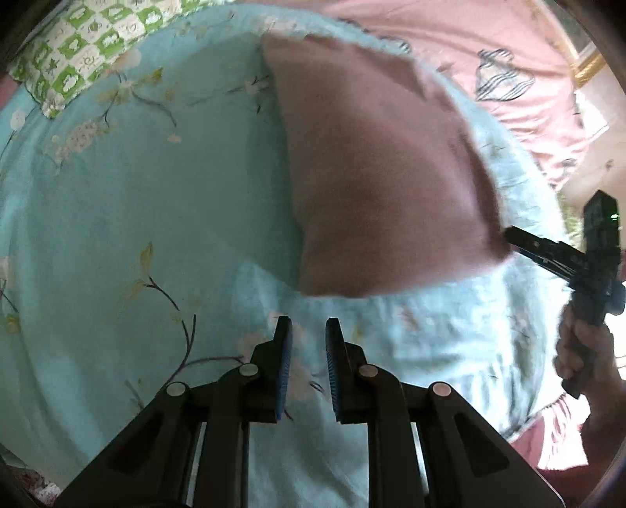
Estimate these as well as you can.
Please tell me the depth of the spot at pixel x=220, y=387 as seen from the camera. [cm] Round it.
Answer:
7 cm
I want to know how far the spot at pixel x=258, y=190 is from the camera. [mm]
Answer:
161 mm
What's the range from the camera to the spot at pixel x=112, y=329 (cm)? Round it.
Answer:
11 cm
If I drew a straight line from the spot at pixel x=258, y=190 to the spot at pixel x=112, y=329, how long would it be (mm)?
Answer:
134 mm
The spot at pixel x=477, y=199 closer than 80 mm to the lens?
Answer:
no
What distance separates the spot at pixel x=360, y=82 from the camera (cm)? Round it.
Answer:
14 cm
